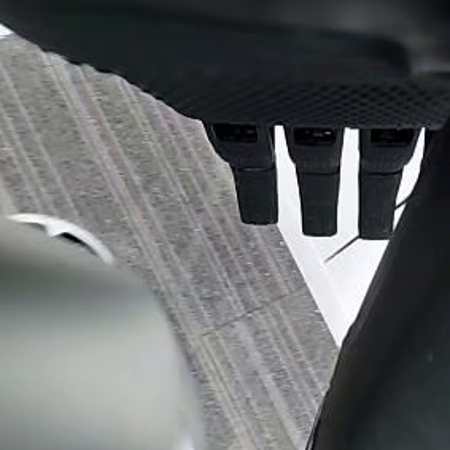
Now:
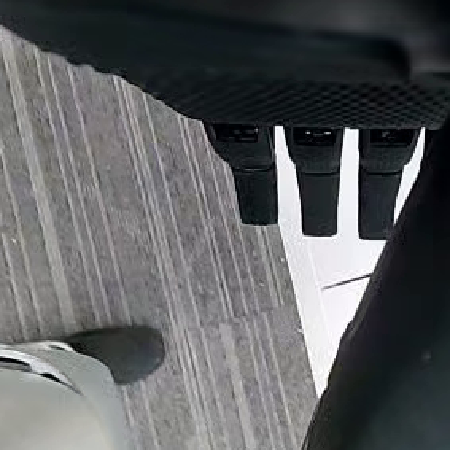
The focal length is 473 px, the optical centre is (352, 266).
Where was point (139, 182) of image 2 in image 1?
[117, 199]
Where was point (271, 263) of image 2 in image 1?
[272, 253]
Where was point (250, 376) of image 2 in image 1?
[277, 367]
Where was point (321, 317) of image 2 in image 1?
[332, 291]
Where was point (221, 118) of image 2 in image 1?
on the gripper
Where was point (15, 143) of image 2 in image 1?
out of view
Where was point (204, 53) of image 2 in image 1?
on the gripper
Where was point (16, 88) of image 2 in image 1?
out of view
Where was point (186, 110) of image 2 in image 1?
on the gripper
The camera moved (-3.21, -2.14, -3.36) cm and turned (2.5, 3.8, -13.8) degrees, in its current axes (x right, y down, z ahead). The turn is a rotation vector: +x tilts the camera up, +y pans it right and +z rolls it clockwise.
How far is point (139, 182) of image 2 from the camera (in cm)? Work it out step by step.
In image 1: (117, 199)
Lens distortion: small
Without the rotation = (117, 199) rotated by (-2.5, -3.8, 13.8) degrees = (100, 159)
Disparity in x = 100 - 139 = -39 px
Pixels from centre = 100 - 352 = -252 px
Depth = (focal length × move right - pixels from centre × move ahead) / disparity = (473 × (-3.21) - (-252) × (-3.36)) / (-39) = (-1518.33 - 846.72) / (-39) = -2365.05 / (-39) = 60.6 cm
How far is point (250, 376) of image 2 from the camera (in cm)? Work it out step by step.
In image 1: (277, 367)
Lens distortion: small
Without the rotation = (277, 367) rotated by (-2.5, -3.8, 13.8) degrees = (219, 365)
Disparity in x = 219 - 250 = -31 px
Pixels from centre = 219 - 352 = -133 px
Depth = (focal length × move right - pixels from centre × move ahead) / disparity = (473 × (-3.21) - (-133) × (-3.36)) / (-31) = (-1518.33 - 446.88) / (-31) = -1965.21 / (-31) = 63.4 cm
